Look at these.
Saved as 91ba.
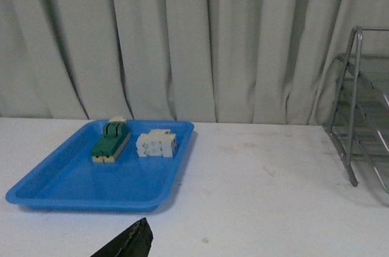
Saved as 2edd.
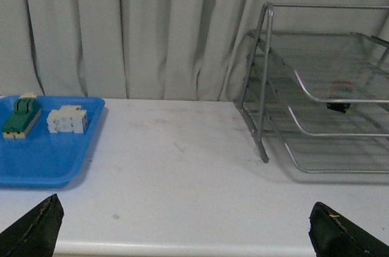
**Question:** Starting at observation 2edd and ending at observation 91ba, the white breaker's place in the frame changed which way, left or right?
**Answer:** right

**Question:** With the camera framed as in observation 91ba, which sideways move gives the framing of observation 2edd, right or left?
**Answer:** right

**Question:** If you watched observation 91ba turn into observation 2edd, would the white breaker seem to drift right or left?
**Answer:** left

